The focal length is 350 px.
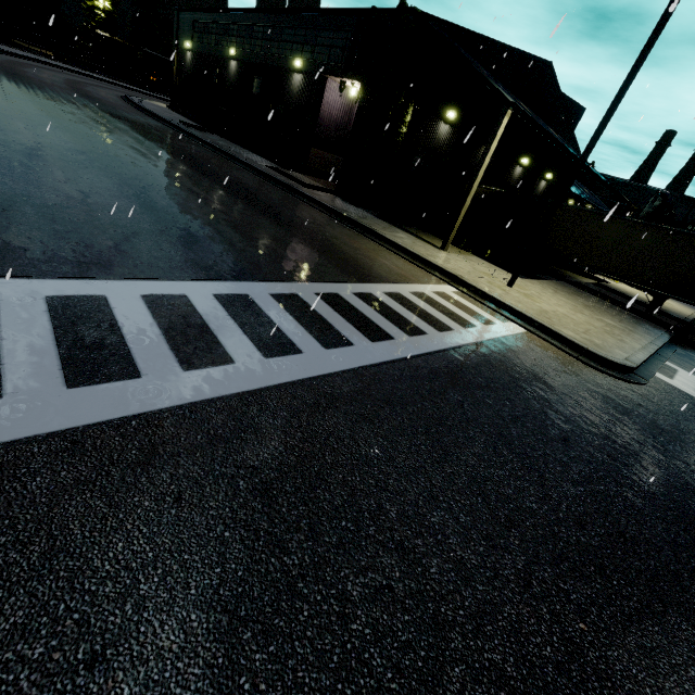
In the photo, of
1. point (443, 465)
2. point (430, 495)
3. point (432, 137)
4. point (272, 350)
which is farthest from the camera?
point (432, 137)

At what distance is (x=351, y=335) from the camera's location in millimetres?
6082

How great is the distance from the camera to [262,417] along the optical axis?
12.3 feet

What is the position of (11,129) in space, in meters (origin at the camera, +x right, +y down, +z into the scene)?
(-10.13, -6.56, 10.47)

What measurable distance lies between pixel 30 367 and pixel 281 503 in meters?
2.77

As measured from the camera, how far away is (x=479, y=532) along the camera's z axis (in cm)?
338

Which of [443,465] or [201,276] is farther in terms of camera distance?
[201,276]

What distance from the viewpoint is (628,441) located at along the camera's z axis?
5973 mm

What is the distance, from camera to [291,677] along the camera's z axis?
2.07 metres

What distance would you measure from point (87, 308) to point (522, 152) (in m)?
28.9

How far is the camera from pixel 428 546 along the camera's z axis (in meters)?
3.08

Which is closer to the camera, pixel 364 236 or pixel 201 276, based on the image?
pixel 201 276

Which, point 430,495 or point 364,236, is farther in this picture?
point 364,236

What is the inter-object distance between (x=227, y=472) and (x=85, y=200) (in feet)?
25.2

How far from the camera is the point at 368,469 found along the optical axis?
3611 mm

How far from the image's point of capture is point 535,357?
8.05 metres

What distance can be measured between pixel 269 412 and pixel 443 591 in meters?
2.32

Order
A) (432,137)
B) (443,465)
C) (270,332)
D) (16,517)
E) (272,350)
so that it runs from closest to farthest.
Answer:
(16,517)
(443,465)
(272,350)
(270,332)
(432,137)

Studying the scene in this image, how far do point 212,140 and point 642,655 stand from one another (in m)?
28.2

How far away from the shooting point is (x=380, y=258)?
11.3m

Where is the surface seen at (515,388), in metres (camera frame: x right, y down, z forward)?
(3.06, 0.74, 6.34)

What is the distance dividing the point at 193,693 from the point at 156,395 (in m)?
2.44

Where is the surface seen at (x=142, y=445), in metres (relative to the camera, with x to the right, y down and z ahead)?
(-1.79, 0.86, 3.03)
